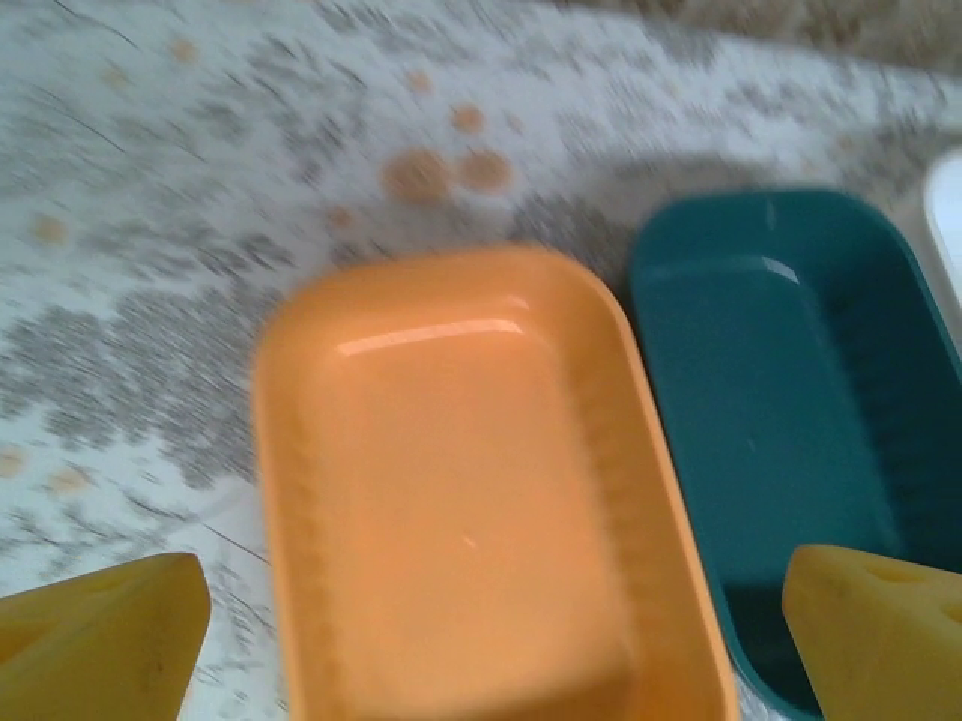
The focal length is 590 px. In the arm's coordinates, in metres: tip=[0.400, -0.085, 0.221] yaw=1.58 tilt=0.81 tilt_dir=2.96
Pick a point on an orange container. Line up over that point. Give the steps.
Orange container: at (483, 547)
Where the gripper would land: (416, 573)
Gap right in the image ≈ 0.032 m
Gap up in the image ≈ 0.011 m
Image right, in the arm's axes = (cos(yaw), sin(yaw)) = (cos(1.58), sin(1.58)) = (-0.009, 1.000)
Image up, in the arm's axes = (-sin(yaw), cos(yaw)) = (-1.000, -0.009)
Move = gap right * image right + gap up * image up = 0.032 * (-0.009, 1.000) + 0.011 * (-1.000, -0.009) = (-0.011, 0.032) m
Goal = tip + move = (0.400, -0.085) + (-0.011, 0.032) = (0.389, -0.053) m
Distance to move = sqrt((-0.011)^2 + 0.032^2) = 0.034 m
Already lined up (within 0.02 m)? 0.034 >= 0.02, so no
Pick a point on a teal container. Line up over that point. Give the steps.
Teal container: at (803, 361)
Where the gripper would land: (416, 573)
Gap right in the image ≈ 0.226 m
Gap up in the image ≈ 0.115 m
Image right, in the arm's axes = (cos(yaw), sin(yaw)) = (cos(1.58), sin(1.58)) = (-0.009, 1.000)
Image up, in the arm's axes = (-sin(yaw), cos(yaw)) = (-1.000, -0.009)
Move = gap right * image right + gap up * image up = 0.226 * (-0.009, 1.000) + 0.115 * (-1.000, -0.009) = (-0.117, 0.225) m
Goal = tip + move = (0.400, -0.085) + (-0.117, 0.225) = (0.283, 0.140) m
Distance to move = sqrt((-0.117)^2 + 0.225^2) = 0.254 m
Already lined up (within 0.02 m)? 0.254 >= 0.02, so no
